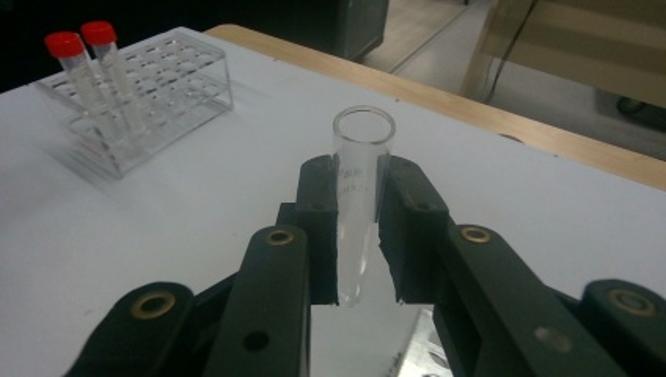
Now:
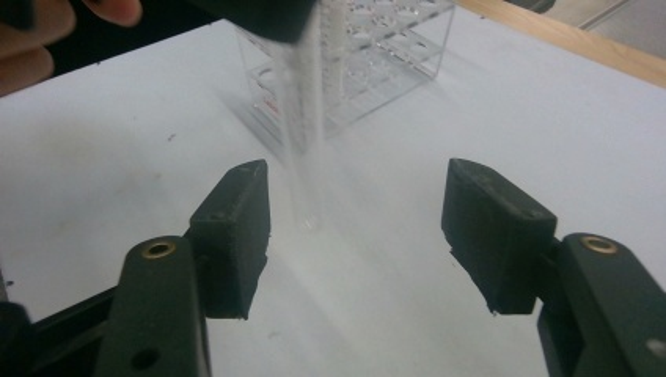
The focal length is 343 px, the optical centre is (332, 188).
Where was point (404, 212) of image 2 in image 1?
[200, 206]
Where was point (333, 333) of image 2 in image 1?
hidden
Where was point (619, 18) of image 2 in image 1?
[432, 48]
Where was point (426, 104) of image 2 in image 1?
[224, 128]
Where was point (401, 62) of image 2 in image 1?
[194, 99]
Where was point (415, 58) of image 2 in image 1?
[207, 95]
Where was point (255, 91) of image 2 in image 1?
[70, 137]
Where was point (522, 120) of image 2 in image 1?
[295, 129]
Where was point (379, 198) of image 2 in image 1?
[181, 200]
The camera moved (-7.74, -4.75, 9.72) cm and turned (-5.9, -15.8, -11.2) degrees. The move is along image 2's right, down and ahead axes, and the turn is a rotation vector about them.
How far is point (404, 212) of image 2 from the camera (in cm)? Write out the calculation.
In image 1: (200, 206)
Lens distortion: small
Corrected for the turn = (200, 206) rotated by (5.9, 15.8, 11.2) degrees = (302, 155)
Parallax in x = 302 - 404 = -102 px
Pixels from centre = 302 - 332 = -30 px
Depth = (focal length * move right - pixels from centre * move ahead) / parallax = (343 * (-7.74) - (-30) * 9.72) / (-102) = (-2654.82 - (-291.6)) / (-102) = -2363.22 / (-102) = 23.2 cm
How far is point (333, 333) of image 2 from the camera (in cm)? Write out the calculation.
In image 1: hidden, so can't triangulate
Depth ~ 18.4 cm
